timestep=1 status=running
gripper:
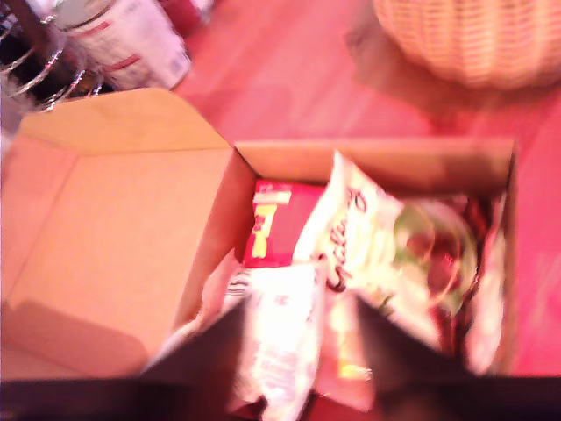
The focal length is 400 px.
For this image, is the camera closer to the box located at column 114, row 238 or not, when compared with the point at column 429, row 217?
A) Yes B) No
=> B)
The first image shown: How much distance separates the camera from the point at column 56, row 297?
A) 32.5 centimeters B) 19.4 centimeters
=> A)
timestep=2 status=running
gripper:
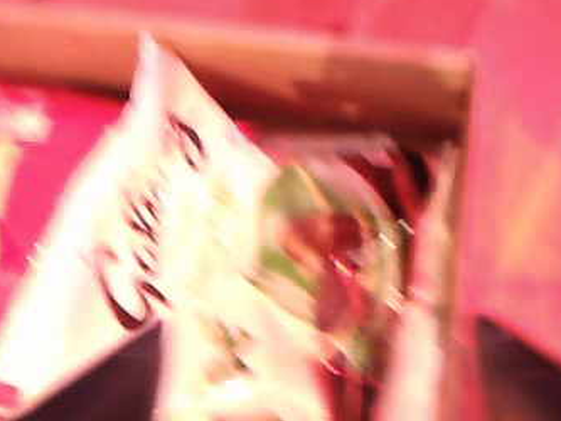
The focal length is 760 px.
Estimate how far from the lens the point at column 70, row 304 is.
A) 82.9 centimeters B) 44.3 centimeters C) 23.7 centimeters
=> C)
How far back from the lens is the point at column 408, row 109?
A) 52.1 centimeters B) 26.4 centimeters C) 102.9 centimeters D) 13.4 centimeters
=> B)
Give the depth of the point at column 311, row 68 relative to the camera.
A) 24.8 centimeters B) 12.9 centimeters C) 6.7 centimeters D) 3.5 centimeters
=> A)
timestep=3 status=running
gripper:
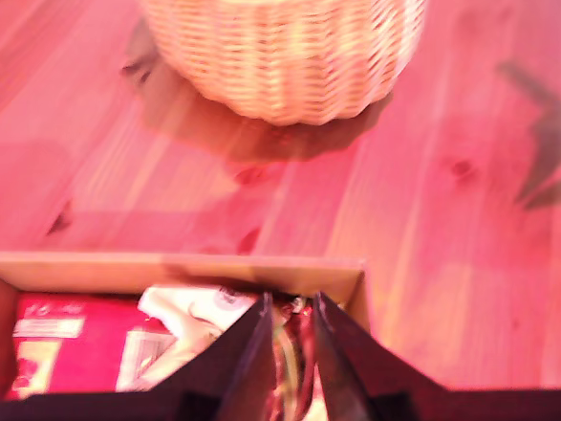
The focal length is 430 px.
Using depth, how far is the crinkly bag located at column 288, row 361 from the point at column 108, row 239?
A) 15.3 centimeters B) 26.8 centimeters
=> A)
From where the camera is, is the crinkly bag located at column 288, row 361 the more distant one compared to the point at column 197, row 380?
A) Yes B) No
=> A)
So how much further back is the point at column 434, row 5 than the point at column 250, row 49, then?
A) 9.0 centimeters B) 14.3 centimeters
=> B)
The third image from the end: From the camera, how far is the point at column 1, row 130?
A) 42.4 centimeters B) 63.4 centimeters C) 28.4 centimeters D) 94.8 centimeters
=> A)
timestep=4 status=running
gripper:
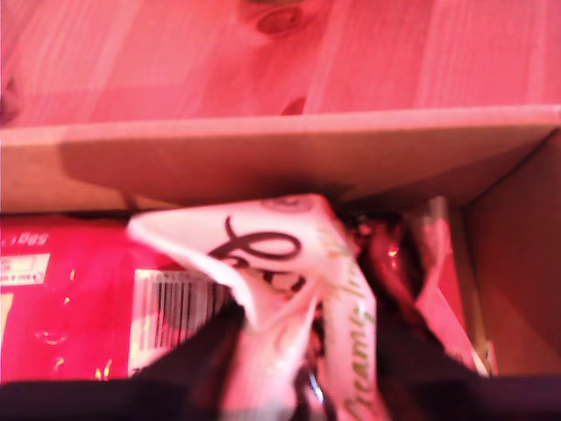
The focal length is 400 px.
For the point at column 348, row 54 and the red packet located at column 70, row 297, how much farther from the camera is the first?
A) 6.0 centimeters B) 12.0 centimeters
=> A)
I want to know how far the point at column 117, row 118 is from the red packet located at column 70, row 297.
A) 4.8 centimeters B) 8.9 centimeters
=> B)
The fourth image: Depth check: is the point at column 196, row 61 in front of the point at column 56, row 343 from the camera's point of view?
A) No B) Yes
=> A)
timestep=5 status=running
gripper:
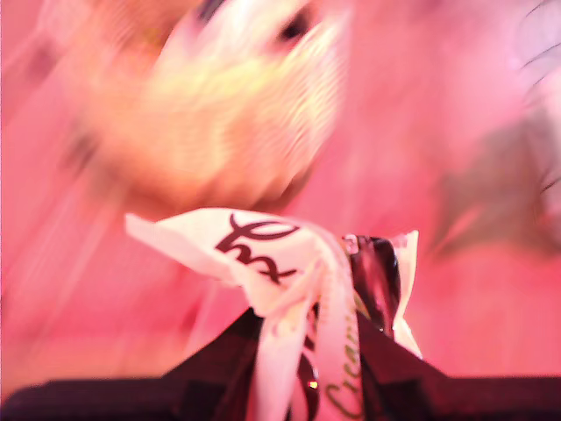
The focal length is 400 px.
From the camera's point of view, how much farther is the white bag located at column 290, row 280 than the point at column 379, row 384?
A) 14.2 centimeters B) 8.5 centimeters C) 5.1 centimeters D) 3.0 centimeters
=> D)
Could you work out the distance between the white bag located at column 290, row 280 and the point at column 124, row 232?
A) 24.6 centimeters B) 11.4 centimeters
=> A)
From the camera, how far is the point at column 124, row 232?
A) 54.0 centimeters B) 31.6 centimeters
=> B)
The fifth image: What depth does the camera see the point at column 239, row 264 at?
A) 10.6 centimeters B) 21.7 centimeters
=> A)
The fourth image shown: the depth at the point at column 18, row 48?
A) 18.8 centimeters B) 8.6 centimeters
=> A)
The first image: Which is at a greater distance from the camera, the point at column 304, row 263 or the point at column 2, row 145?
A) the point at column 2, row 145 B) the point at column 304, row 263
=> A)
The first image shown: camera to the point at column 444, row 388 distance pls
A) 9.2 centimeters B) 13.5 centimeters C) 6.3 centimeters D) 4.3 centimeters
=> C)
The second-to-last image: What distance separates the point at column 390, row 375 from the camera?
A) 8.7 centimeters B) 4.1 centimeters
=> A)
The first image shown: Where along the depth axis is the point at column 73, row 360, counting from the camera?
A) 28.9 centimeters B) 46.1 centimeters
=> A)
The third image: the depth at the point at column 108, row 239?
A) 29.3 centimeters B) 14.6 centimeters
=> A)
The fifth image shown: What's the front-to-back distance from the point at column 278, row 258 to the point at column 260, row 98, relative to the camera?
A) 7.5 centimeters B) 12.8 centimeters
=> B)
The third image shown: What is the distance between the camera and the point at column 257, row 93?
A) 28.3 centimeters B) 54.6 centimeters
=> A)
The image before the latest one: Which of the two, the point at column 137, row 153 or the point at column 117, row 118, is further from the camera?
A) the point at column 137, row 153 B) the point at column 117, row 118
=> B)
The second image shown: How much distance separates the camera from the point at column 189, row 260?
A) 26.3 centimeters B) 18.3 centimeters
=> A)
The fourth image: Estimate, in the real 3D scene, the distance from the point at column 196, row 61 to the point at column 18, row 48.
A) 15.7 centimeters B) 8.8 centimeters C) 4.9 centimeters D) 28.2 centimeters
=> B)
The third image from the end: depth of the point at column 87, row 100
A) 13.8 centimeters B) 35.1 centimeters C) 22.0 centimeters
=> B)
